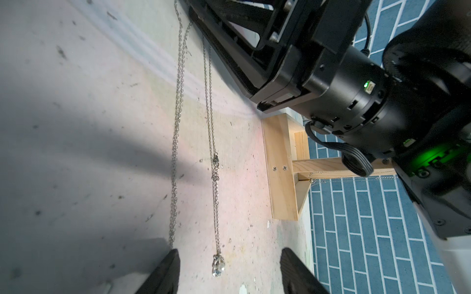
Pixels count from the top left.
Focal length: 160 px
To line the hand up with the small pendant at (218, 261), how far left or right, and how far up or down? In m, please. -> left by 0.010 / down by 0.044
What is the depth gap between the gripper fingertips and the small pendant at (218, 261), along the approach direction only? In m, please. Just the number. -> 0.022
